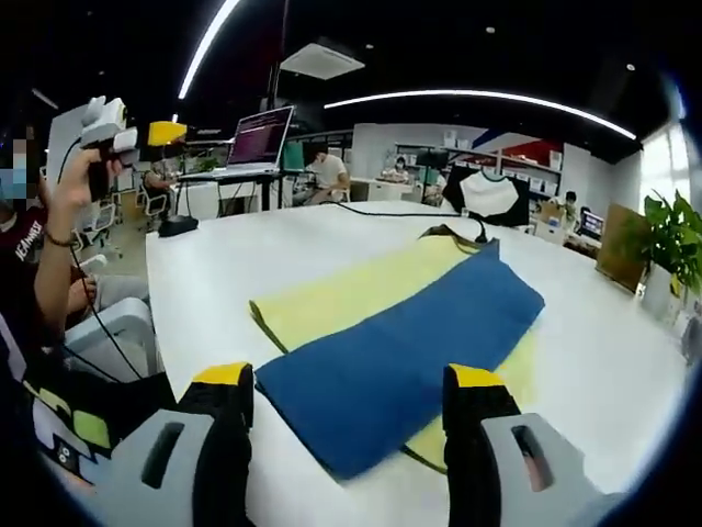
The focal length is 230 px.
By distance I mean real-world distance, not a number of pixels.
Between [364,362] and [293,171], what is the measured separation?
76.66 inches

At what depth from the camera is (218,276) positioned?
24.6 cm

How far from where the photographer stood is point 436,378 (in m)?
0.131

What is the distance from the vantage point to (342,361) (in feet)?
0.468

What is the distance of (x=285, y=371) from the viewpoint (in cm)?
13.0

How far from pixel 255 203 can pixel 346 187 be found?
1031 mm

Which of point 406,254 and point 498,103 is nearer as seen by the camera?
point 406,254

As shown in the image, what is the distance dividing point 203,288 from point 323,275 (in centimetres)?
14.1

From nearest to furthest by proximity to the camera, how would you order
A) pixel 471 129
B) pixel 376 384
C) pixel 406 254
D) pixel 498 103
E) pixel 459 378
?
pixel 459 378 → pixel 376 384 → pixel 406 254 → pixel 498 103 → pixel 471 129

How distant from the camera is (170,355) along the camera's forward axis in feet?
0.406

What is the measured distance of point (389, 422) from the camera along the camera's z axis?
102 mm

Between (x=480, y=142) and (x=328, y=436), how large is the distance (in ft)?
19.113

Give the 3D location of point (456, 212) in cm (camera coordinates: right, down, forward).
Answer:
(53.0, -24.6, 102.5)

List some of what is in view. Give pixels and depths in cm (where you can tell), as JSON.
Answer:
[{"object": "black cable", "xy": [395, 215]}, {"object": "garment", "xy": [400, 340], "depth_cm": 16.7}, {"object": "white desk", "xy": [219, 275], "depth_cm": 25.0}]

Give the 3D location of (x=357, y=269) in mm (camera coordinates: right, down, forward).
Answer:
(11, 8, 285)

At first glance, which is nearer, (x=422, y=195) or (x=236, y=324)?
(x=236, y=324)

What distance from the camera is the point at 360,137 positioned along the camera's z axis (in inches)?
241.28

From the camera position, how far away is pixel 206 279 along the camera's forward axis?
235mm
